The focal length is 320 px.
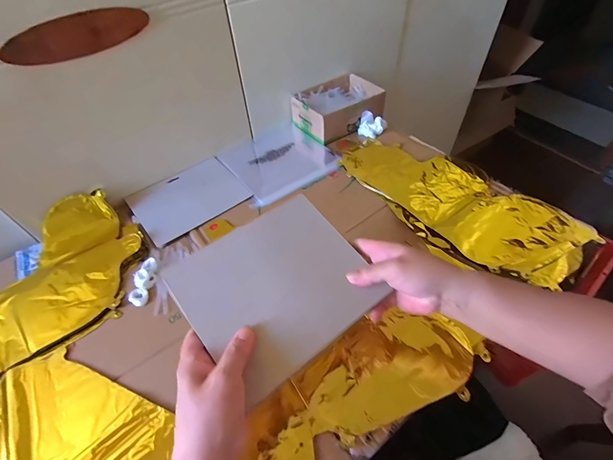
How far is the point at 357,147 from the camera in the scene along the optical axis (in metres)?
0.676

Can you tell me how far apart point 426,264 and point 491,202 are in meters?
0.324

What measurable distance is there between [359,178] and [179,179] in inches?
14.63

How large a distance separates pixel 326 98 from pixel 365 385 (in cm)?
61.7

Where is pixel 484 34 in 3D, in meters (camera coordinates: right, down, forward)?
(0.594, -0.652, 1.053)

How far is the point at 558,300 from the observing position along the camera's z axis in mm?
311

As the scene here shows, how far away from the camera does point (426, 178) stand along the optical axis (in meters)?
0.606

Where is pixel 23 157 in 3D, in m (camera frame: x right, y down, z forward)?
(-0.474, -0.121, 0.528)

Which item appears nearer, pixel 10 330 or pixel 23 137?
pixel 10 330

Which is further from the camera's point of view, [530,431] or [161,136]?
[530,431]

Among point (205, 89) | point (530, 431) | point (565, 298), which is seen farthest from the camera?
point (530, 431)

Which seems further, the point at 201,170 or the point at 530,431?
the point at 530,431

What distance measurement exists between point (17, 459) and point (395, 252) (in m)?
0.473

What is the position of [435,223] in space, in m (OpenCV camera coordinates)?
(0.223, -0.012, 0.547)

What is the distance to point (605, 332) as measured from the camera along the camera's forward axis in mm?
287

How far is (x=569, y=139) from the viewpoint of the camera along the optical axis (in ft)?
7.040

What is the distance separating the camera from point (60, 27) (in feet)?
1.419

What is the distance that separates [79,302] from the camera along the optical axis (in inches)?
18.30

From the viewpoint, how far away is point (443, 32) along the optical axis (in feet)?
3.451

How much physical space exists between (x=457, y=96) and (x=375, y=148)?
792 millimetres

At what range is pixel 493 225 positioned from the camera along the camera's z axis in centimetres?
53.1

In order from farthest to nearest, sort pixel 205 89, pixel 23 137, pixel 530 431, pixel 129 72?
pixel 530 431 → pixel 205 89 → pixel 129 72 → pixel 23 137

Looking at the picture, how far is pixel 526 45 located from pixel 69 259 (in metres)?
1.742
